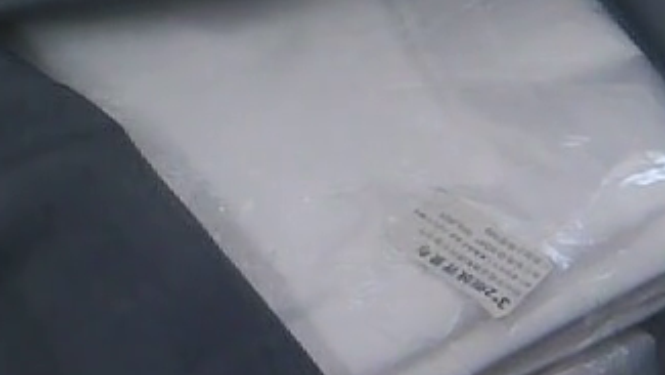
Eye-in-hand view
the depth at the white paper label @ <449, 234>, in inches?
Somewhere near 13.2 inches.
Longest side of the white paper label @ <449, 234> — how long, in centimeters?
4.7 centimeters end to end.
